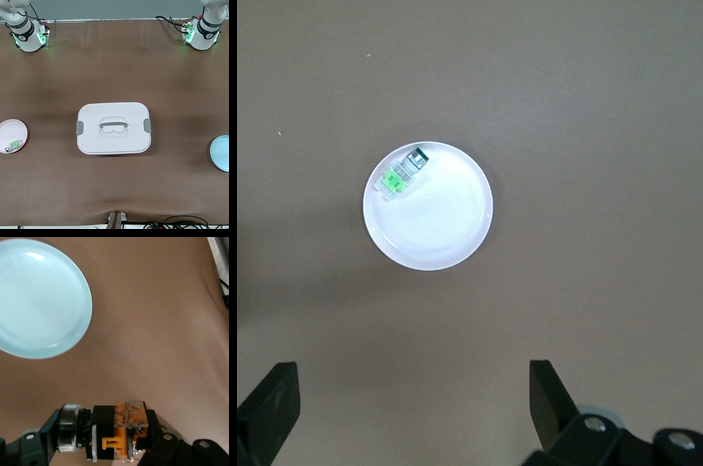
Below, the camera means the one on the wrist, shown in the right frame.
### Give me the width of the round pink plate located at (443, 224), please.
186mm

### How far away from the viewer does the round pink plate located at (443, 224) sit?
574mm

